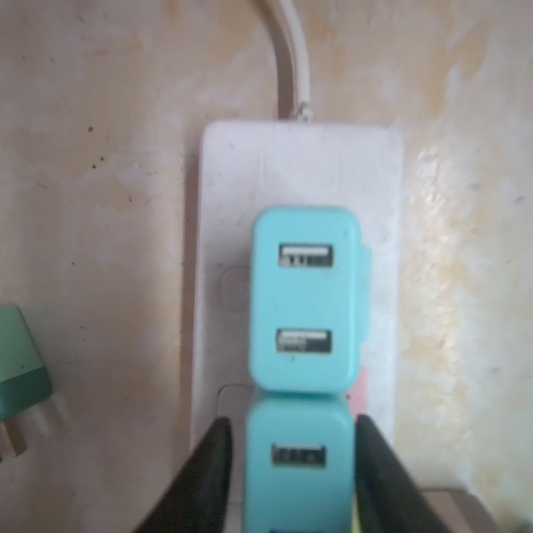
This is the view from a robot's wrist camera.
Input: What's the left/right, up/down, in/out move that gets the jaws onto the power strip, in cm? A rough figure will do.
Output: 3 cm to the right, then 6 cm up, then 5 cm forward
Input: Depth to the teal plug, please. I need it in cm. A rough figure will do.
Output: 7 cm
